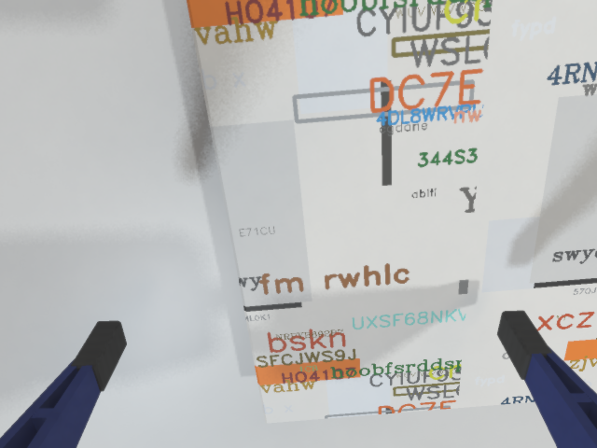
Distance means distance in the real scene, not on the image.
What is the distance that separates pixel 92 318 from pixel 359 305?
3.89 inches

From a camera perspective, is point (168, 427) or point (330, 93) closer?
point (330, 93)

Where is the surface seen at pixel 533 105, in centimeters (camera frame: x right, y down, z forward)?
(5.6, -2.8, 10.5)

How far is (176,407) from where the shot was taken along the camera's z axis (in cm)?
18.6

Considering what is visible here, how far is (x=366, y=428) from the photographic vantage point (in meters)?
0.19

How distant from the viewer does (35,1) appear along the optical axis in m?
0.12

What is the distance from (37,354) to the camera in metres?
0.17

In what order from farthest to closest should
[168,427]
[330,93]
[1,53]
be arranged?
1. [168,427]
2. [1,53]
3. [330,93]

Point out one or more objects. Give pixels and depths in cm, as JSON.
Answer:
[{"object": "box", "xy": [464, 193], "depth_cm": 11.5}]

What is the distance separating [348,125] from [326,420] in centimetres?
13.4

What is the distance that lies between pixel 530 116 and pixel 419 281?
0.170 ft

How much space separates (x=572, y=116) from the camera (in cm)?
10.6

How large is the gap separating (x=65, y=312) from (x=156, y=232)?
0.05m

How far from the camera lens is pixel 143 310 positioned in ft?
0.54

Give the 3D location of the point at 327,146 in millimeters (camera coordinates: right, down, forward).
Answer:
(7, -19, 110)

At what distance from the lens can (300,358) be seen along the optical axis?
0.459ft

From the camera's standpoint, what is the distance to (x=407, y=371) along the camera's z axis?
142mm
